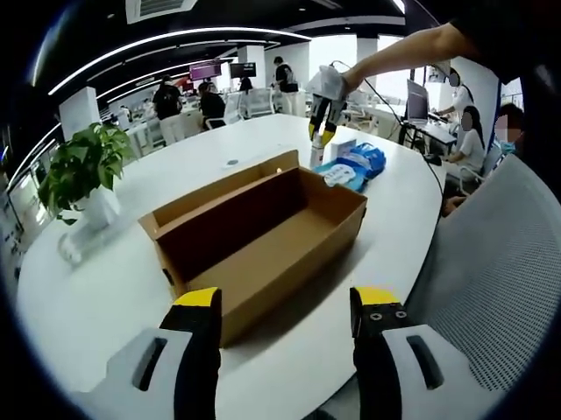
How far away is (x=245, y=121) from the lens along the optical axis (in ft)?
3.641

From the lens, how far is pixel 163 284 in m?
0.247

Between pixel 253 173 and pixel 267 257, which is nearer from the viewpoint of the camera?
pixel 267 257

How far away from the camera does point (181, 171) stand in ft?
1.874

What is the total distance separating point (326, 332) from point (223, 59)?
828.9 centimetres

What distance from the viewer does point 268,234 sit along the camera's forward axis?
336 millimetres

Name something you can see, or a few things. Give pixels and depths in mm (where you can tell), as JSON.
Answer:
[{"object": "potted plant", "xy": [83, 171]}, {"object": "small white box", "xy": [337, 147], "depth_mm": 534}, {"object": "open brown shoe box", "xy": [263, 232], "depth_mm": 340}, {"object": "grey mesh chair", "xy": [500, 262]}, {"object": "wipes pack", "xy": [355, 164], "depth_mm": 471}]

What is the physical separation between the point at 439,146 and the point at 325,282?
7.278 feet

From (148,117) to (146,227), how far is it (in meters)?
3.039

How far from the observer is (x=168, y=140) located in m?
2.294

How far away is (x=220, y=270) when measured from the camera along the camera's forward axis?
0.275 meters

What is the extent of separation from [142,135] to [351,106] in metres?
4.241

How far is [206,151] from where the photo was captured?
2.291 ft

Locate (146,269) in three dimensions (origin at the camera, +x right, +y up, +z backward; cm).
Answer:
(-26.8, -11.7, -26.5)

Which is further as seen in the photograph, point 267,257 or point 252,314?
point 267,257

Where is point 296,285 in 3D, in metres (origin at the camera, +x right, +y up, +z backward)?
(0.013, -0.099, -0.224)

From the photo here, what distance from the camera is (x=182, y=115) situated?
2.289 metres

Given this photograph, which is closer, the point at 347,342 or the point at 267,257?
the point at 347,342
